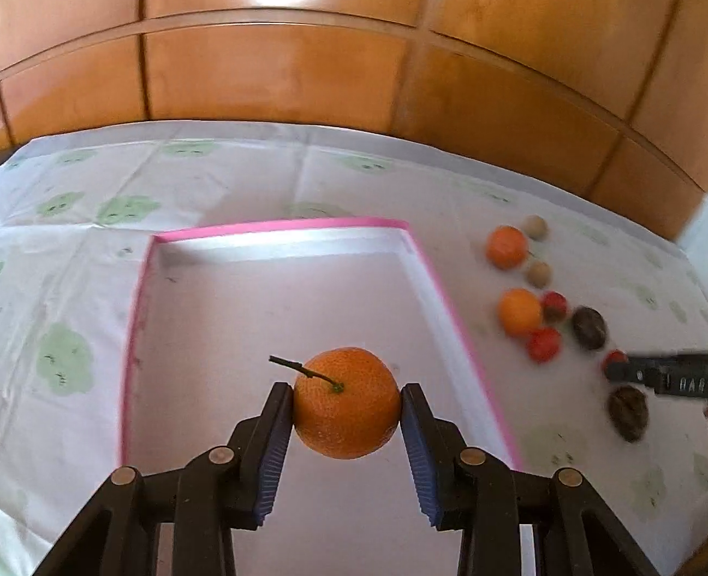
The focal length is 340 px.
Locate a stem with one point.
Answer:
(307, 372)

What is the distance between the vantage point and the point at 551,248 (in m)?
0.335

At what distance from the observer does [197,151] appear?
1.064ft

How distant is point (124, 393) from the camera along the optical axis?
12.6 cm

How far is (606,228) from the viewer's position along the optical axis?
0.426m

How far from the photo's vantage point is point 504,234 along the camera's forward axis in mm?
274

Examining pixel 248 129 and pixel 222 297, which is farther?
pixel 248 129

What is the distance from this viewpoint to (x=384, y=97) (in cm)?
40.1

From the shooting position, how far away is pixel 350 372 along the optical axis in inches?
4.11

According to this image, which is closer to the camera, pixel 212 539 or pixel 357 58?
pixel 212 539

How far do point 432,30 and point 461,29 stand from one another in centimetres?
3.9

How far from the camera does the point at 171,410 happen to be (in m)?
0.151

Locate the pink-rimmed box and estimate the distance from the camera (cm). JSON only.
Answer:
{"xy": [431, 280], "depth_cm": 21.4}

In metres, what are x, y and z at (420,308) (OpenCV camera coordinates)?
(0.046, 0.014, 0.226)

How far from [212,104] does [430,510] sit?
1.649 feet

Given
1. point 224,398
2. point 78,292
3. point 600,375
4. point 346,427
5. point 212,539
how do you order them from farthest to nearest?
point 600,375 → point 78,292 → point 224,398 → point 346,427 → point 212,539

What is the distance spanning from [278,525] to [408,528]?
64 mm

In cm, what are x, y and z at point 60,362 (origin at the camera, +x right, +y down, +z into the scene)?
(-19.1, 4.6, 15.1)

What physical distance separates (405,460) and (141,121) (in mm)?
551
